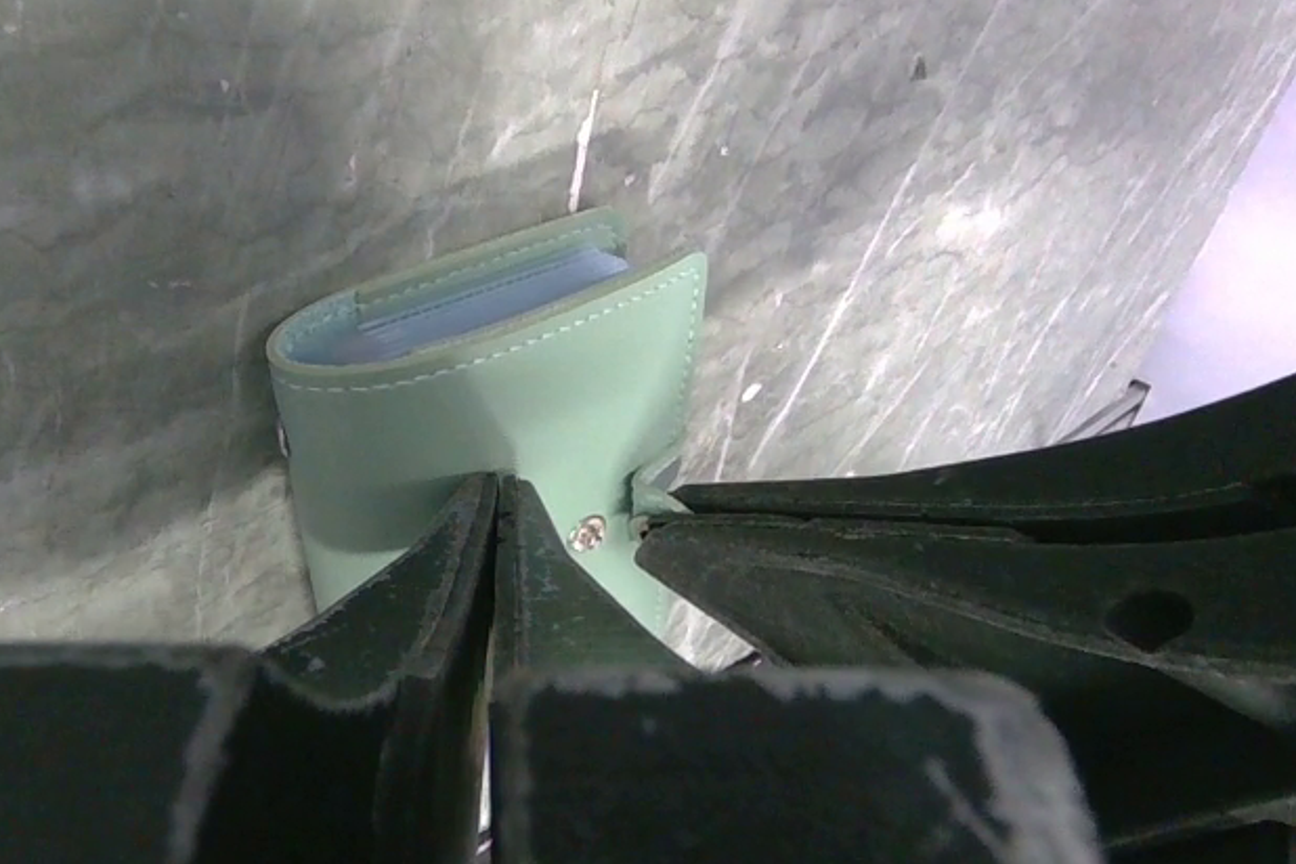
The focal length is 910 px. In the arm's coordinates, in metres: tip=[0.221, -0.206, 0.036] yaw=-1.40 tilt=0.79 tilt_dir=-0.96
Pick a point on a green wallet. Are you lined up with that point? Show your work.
Green wallet: at (546, 397)
Going straight down, the gripper lands at: (396, 417)
Gap right in the picture ≈ 0.009 m
Gap up in the picture ≈ 0.016 m
Picture right, in the arm's axes = (cos(yaw), sin(yaw)) = (cos(-1.40), sin(-1.40)) = (0.170, -0.985)
Picture up, in the arm's axes = (-sin(yaw), cos(yaw)) = (0.985, 0.170)
Move = gap right × picture right + gap up × picture up = 0.009 × (0.170, -0.985) + 0.016 × (0.985, 0.170) = (0.017, -0.006) m
Goal = tip + move = (0.221, -0.206) + (0.017, -0.006) = (0.238, -0.212) m
Length of the move = √(0.017² + (-0.006)²) = 0.018 m
Lined up (within 0.02 m)? 0.018 < 0.02, so yes
